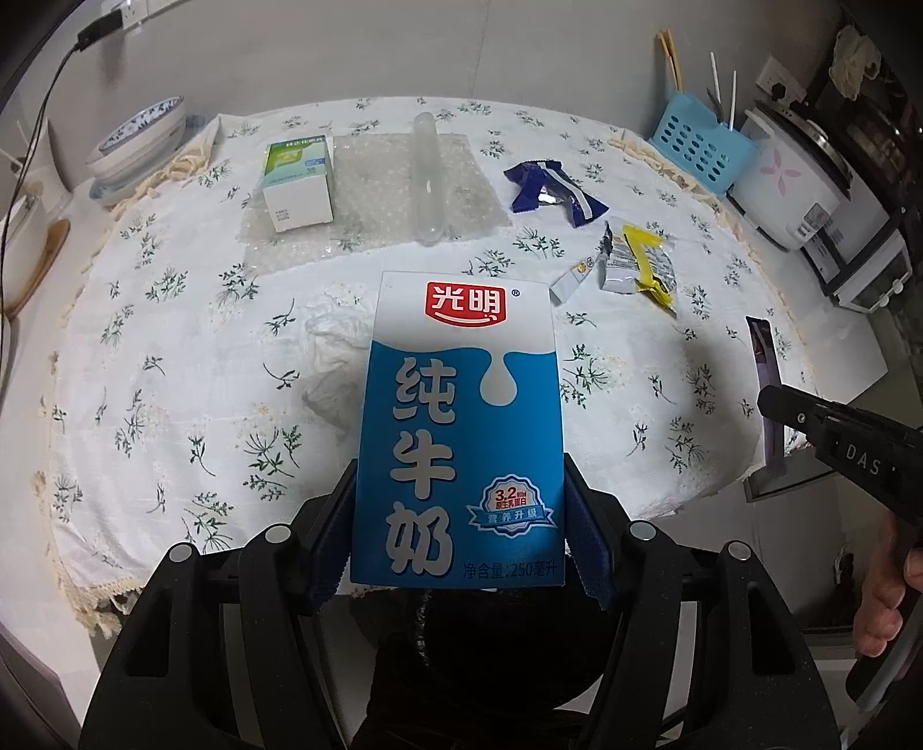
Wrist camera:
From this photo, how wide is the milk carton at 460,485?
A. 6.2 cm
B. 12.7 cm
A.
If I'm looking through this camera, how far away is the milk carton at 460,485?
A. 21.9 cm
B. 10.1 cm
B.
